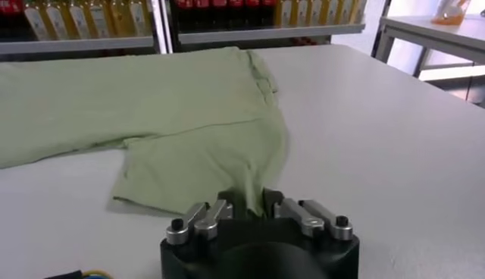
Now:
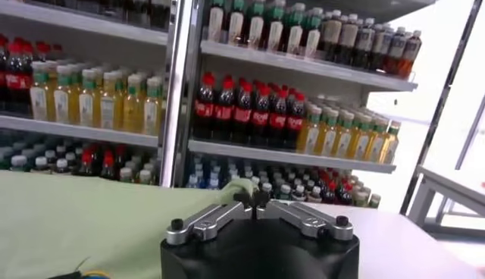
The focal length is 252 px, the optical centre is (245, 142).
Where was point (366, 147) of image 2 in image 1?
[337, 11]
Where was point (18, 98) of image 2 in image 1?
[17, 23]
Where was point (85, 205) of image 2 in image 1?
[129, 66]
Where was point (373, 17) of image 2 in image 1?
out of view
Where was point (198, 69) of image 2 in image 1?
out of view
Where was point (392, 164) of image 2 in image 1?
[361, 23]
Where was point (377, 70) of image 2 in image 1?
out of view
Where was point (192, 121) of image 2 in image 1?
[177, 15]
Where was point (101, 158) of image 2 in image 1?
hidden
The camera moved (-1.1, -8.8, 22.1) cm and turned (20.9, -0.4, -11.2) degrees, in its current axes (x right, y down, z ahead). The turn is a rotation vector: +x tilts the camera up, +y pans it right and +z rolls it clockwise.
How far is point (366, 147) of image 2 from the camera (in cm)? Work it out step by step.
Match in image 1: (337, 11)
Lens distortion: small
Corrected for the turn = (337, 11) rotated by (-20.9, 0.4, 11.2) degrees = (343, 130)
Shift in x = 343 - 366 = -23 px
Pixels from centre = 343 - 245 = 98 px
Depth = (focal length · move right - pixels from centre · move ahead) / shift = (252 · (-1.1) - 98 · 22.1) / (-23) = (-277.2 - 2165.8) / (-23) = -2443 / (-23) = 106.2 cm
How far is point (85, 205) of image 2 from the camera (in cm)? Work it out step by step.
Match in image 1: (129, 66)
Lens distortion: small
Corrected for the turn = (129, 66) rotated by (-20.9, 0.4, 11.2) degrees = (145, 140)
Shift in y = 140 - 205 = -65 px
Pixels from centre = 140 - 142 = -2 px
Depth = (focal length · move down - pixels from centre · move ahead) / shift = (252 · (-8.8) - (-2) · 22.1) / (-65) = (-2217.6 - (-44.2)) / (-65) = -2173.4 / (-65) = 33.4 cm
